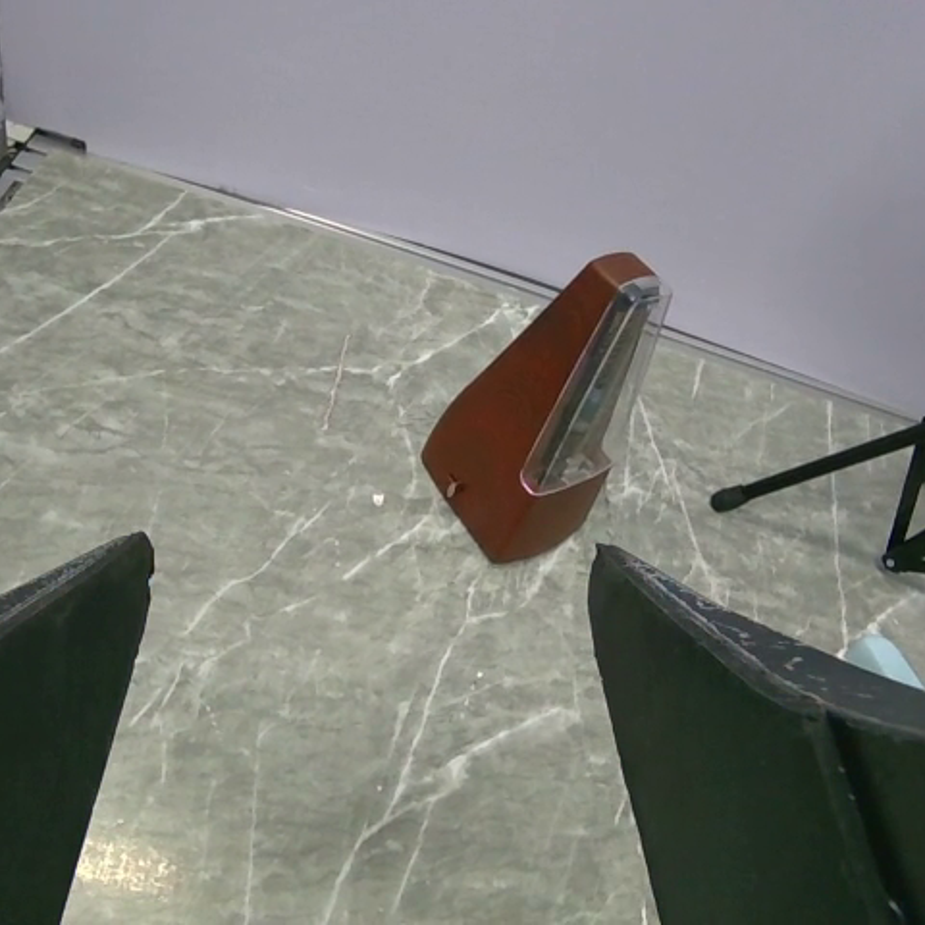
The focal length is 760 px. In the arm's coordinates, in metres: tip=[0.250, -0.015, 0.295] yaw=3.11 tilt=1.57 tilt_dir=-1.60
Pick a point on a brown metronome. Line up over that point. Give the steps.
Brown metronome: pixel (519, 453)
Where the gripper would land: (198, 862)
Offset right in the picture ≈ 0.146 m
Offset up in the picture ≈ 0.226 m
Picture right, in the arm's axes = (cos(yaw), sin(yaw)) = (cos(3.11), sin(3.11)) = (-1.000, 0.032)
Picture up, in the arm's axes = (-sin(yaw), cos(yaw)) = (-0.032, -1.000)
Move = offset right × picture right + offset up × picture up = 0.146 × (-1.000, 0.032) + 0.226 × (-0.032, -1.000) = (-0.153, -0.221) m
Goal = tip + move = (0.250, -0.015) + (-0.153, -0.221) = (0.097, -0.236) m
Distance to move = √((-0.153)² + (-0.221)²) = 0.269 m
Lined up to begin with (within 0.02 m)? 0.269 ≥ 0.02, so no
